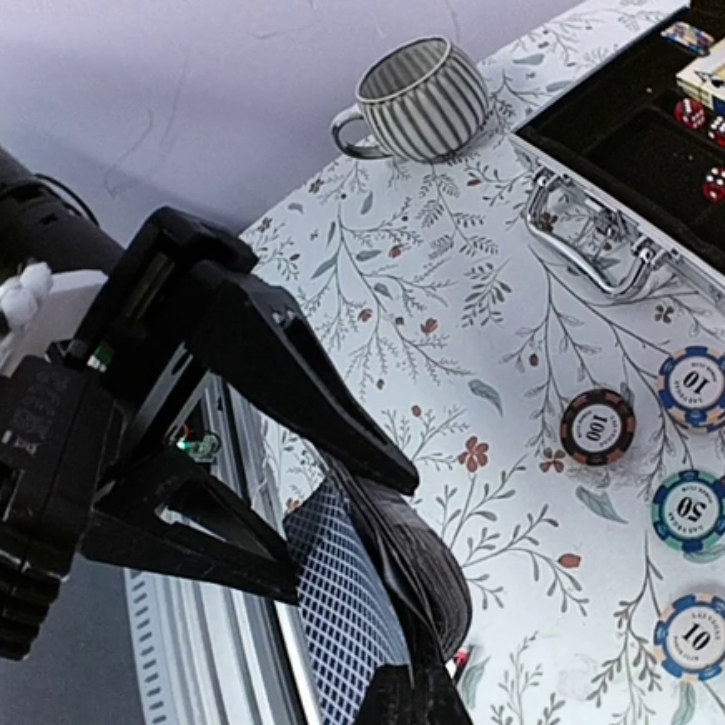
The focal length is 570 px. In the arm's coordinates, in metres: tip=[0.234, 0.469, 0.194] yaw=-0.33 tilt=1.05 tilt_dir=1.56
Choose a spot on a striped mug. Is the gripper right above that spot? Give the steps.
Striped mug: at (424, 95)
Spot straight below the gripper: (598, 677)
Offset right in the image: about -0.034 m
Offset up in the image: about 0.375 m
Image right, in the arm's axes = (cos(yaw), sin(yaw)) = (cos(-0.33), sin(-0.33)) = (0.946, -0.324)
Image up, in the arm's axes = (-sin(yaw), cos(yaw)) = (0.324, 0.946)
Move = offset right * image right + offset up * image up = -0.034 * (0.946, -0.324) + 0.375 * (0.324, 0.946) = (0.089, 0.366) m
Goal = tip + move = (0.234, 0.469) + (0.089, 0.366) = (0.323, 0.835) m
Length of the move = sqrt(0.089^2 + 0.366^2) = 0.377 m
Lined up (within 0.02 m)? 0.377 >= 0.02, so no
